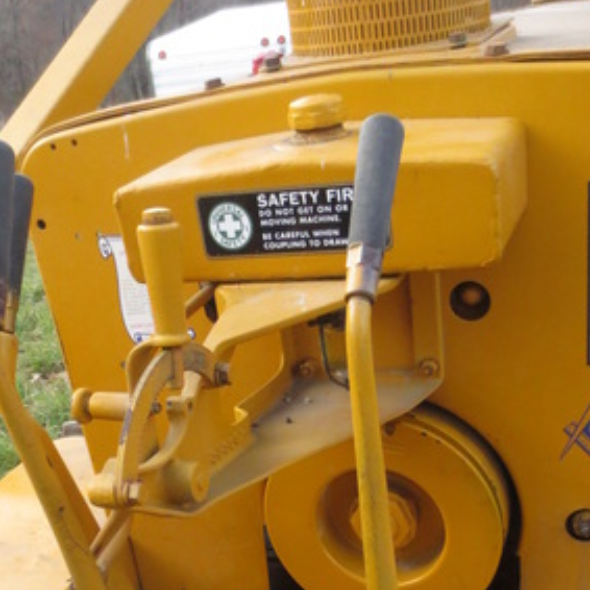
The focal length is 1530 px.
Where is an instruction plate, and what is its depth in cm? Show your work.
Location: (276, 222)
Edge pixels: (201, 226), (349, 215)
Apparent span = √((349 - 201)² + (226 - 215)²) = 148 px
Actual span ≈ 9.5 cm
Distance = focal length × actual span / apparent span = 1530 × 9.5 / 148 = 98.2 cm
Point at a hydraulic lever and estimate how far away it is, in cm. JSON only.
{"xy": [372, 478], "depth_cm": 84.3}
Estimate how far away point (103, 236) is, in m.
1.183
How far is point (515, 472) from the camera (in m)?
1.149
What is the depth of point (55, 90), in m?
1.308
